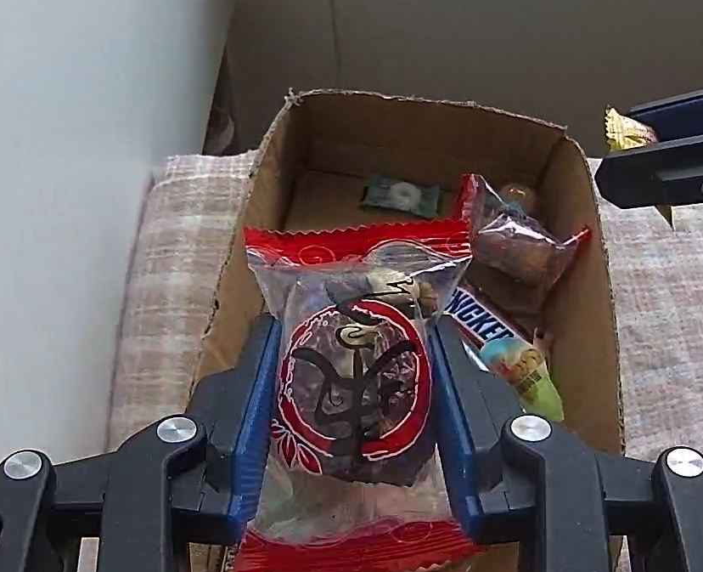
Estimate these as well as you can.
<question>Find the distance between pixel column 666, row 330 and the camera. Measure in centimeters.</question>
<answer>28.2 centimeters</answer>
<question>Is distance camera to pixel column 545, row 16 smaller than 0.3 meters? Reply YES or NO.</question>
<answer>NO</answer>
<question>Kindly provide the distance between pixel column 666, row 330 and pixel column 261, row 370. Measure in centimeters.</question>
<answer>28.0 centimeters</answer>
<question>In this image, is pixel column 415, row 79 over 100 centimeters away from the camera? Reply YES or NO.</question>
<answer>NO</answer>
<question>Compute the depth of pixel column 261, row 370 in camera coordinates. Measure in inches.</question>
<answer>3.9 inches</answer>
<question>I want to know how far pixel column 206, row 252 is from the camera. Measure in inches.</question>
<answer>11.5 inches</answer>
